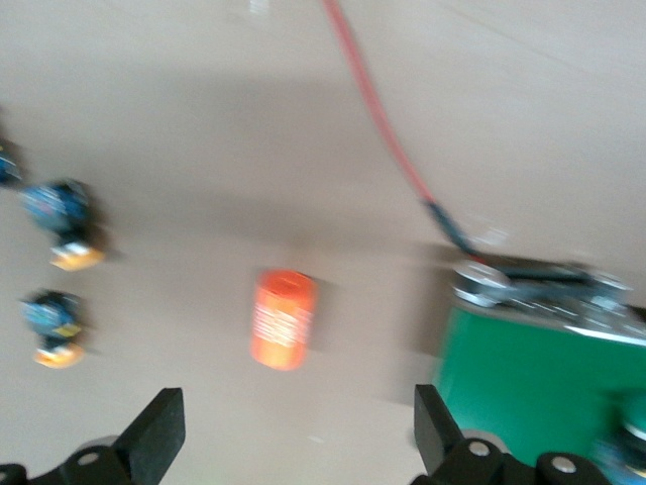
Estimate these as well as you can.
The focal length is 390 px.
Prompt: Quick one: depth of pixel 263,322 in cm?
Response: About 34.6 cm.

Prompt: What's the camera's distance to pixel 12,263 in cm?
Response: About 42.5 cm.

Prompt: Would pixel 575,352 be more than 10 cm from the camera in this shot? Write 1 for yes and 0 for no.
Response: 1

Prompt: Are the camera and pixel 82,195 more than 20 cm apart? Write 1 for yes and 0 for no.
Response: 1

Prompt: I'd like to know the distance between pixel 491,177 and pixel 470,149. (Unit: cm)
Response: About 2.8 cm.

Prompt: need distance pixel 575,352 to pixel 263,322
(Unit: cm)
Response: About 24.3 cm.

